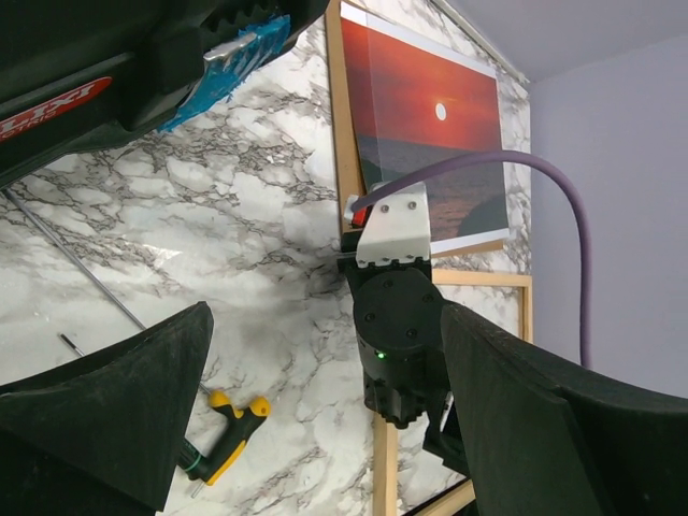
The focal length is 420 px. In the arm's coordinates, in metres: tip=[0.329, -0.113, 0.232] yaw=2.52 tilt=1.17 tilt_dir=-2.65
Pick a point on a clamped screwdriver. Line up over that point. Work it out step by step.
Clamped screwdriver: at (244, 421)
Spot straight below the gripper: (119, 311)
Offset right in the picture ≈ 0.099 m
Offset up in the picture ≈ -0.093 m
Picture right, in the arm's axes = (cos(yaw), sin(yaw)) = (cos(2.52), sin(2.52)) = (-0.813, 0.582)
Picture up, in the arm's axes = (-sin(yaw), cos(yaw)) = (-0.582, -0.813)
Move = offset right * picture right + offset up * picture up = 0.099 * (-0.813, 0.582) + (-0.093) * (-0.582, -0.813) = (-0.026, 0.133) m
Goal = tip + move = (0.329, -0.113) + (-0.026, 0.133) = (0.303, 0.020) m
Length of the move = sqrt((-0.026)^2 + 0.133^2) = 0.136 m
Already lined up (within 0.02 m)? 0.136 >= 0.02, so no
